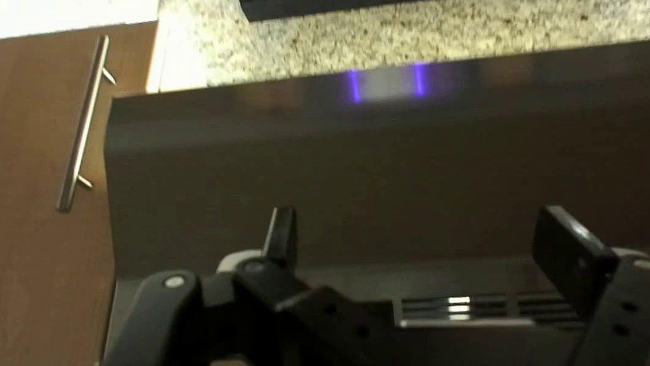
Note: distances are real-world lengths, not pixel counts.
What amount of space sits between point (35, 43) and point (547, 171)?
1.956ft

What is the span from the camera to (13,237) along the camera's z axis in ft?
1.489

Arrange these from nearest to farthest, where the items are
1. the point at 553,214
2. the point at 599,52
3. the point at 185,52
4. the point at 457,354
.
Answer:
the point at 457,354, the point at 553,214, the point at 599,52, the point at 185,52

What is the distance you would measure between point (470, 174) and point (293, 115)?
13.1 centimetres

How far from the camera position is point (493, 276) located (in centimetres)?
35.5

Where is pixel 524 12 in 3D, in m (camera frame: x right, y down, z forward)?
(0.370, -0.317, 0.820)

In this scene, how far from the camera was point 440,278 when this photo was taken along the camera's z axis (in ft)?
1.182

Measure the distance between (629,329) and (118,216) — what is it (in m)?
0.348

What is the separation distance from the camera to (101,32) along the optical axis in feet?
1.826

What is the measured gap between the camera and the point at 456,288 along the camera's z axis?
1.166 ft

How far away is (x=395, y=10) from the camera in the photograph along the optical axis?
2.837ft

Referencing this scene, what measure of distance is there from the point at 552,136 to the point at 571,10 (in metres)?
0.657

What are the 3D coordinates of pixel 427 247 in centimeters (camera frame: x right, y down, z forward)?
(8.3, 5.2, 35.8)

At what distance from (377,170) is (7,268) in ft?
1.234

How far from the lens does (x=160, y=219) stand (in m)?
0.354

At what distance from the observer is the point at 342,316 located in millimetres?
90

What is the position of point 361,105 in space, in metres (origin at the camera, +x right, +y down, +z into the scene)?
(0.025, -0.052, 0.300)

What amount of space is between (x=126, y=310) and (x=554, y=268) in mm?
357

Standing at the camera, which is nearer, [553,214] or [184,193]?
[553,214]

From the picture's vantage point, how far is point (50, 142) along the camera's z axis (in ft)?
1.637

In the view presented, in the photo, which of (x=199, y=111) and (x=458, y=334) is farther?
(x=199, y=111)

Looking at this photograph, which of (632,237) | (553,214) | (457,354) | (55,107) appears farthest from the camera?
(55,107)
